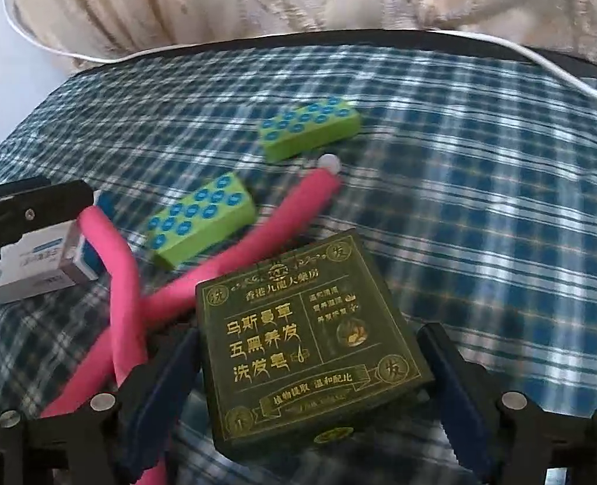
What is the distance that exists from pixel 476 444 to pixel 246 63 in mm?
365

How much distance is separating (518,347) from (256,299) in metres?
0.10

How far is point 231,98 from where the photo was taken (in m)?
0.29

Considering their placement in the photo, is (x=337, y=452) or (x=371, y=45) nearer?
(x=337, y=452)

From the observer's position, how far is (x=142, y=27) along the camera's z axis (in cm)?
41.7

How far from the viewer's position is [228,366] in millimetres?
103

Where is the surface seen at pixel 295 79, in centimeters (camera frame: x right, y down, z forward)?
(-0.3, -13.7, 28.2)

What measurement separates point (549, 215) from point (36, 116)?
66.5cm

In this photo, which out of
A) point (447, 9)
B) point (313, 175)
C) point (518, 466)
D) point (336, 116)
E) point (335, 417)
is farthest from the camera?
point (447, 9)

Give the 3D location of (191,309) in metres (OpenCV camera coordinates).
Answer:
(-0.049, 0.031, 0.159)

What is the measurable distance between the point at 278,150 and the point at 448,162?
0.10 meters

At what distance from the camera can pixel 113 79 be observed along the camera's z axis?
16.52 inches

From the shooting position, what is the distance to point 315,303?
0.12 meters

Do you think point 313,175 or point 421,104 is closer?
point 313,175

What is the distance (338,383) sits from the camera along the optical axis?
94 mm

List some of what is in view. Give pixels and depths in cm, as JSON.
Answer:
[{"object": "dark green box", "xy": [309, 347], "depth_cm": 10.4}]

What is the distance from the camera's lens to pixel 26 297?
0.19 m

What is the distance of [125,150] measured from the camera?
27.9cm
